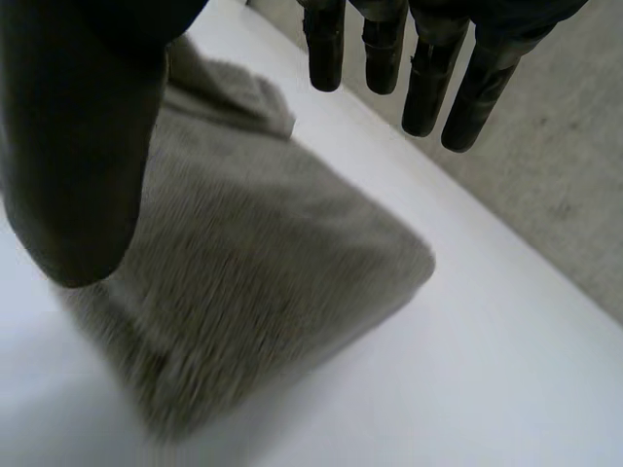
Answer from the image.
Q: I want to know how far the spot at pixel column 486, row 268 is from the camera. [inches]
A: 16.6
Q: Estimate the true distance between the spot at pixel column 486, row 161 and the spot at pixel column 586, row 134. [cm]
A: 13.7
